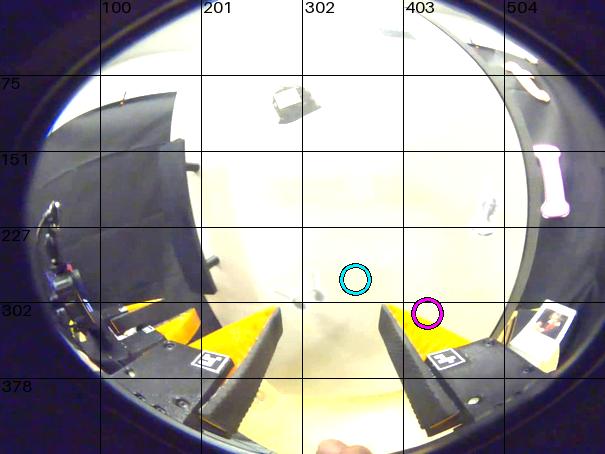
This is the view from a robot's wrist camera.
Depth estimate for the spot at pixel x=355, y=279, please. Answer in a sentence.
The camera depth at the spot at pixel x=355, y=279 is 193 mm.
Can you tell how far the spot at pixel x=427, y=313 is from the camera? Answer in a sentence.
The depth of the spot at pixel x=427, y=313 is 178 mm.
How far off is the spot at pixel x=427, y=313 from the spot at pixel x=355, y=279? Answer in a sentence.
Taking depth into account, the spot at pixel x=355, y=279 and the spot at pixel x=427, y=313 are 102 mm apart.
